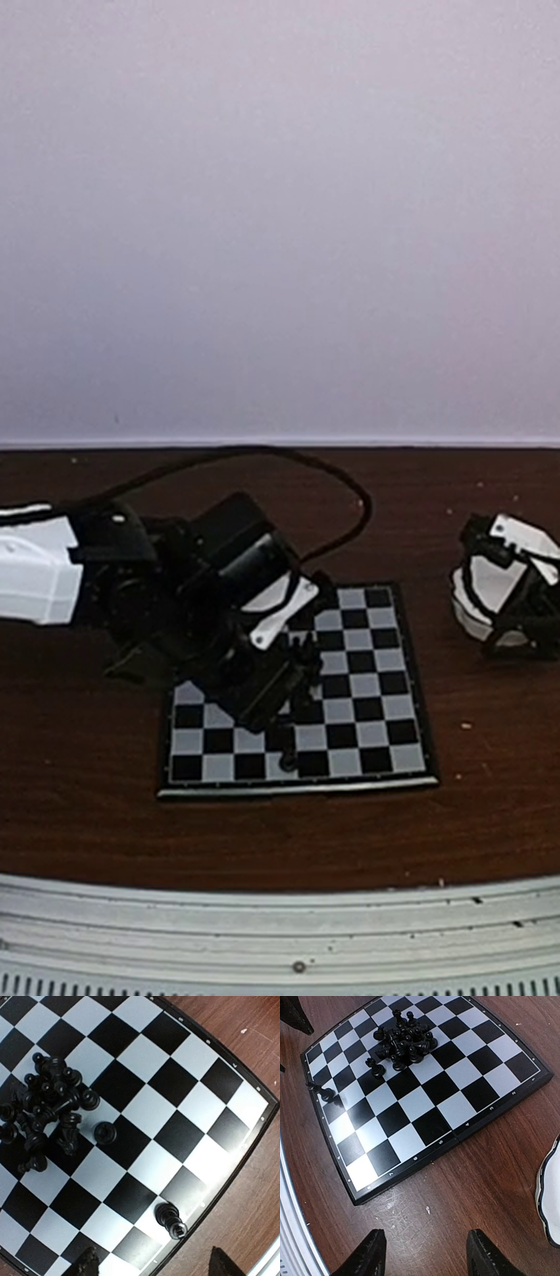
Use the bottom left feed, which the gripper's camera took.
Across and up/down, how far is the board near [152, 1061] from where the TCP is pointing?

2 mm left and 73 mm up.

